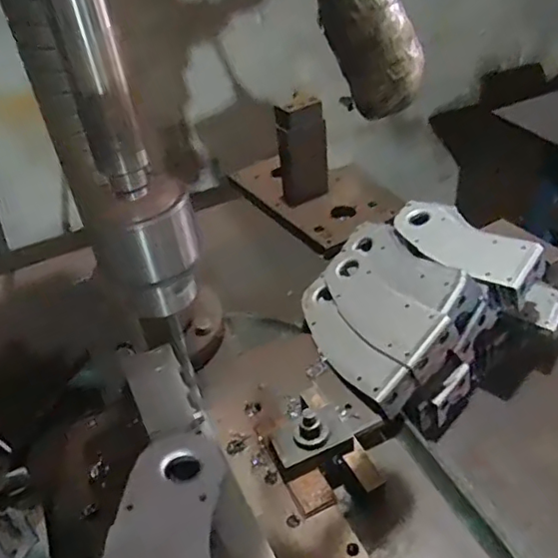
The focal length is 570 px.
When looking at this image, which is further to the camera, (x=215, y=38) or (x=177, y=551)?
(x=215, y=38)

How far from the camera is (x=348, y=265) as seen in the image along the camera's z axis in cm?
64.1

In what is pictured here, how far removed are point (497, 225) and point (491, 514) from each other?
1.287ft

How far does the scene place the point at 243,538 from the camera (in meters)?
0.315

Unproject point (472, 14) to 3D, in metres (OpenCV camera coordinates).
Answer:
(0.542, -0.740, 1.608)

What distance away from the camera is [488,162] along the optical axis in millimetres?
1540

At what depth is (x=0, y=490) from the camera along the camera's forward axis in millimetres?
462

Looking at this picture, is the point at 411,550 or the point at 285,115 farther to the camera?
the point at 285,115

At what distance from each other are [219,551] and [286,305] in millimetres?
519

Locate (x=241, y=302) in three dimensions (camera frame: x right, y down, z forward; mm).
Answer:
(-57, 36, 865)

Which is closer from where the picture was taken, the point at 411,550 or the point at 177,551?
the point at 177,551

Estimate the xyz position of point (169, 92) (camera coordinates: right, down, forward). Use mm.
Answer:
(-232, -394, 1214)

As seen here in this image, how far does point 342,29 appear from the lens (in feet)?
0.973

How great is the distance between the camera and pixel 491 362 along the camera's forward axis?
2.003 feet

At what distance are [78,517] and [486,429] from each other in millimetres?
399

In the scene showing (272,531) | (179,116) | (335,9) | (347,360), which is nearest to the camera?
(335,9)

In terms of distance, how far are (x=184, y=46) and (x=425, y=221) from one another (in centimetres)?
75.4

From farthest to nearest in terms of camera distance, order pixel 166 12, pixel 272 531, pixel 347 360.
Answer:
pixel 166 12, pixel 347 360, pixel 272 531

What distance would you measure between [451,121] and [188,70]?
75.2 centimetres

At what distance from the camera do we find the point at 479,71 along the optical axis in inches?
60.94

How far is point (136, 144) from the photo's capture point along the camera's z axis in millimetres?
261

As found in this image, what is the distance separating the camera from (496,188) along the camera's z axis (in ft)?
5.127

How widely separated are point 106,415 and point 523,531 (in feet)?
1.288
